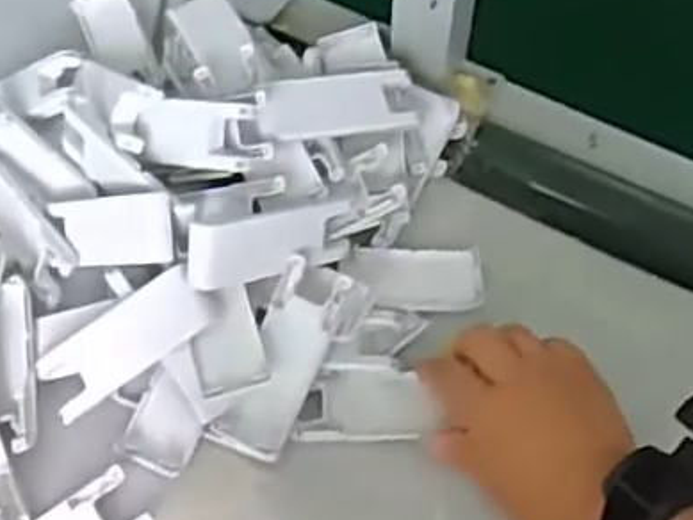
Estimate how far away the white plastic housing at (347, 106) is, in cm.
62.4
